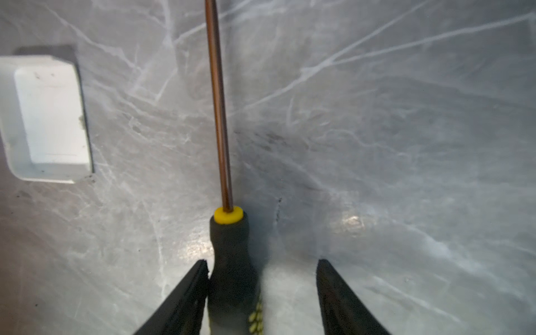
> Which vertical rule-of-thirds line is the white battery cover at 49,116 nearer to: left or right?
left
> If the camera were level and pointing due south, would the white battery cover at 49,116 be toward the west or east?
east
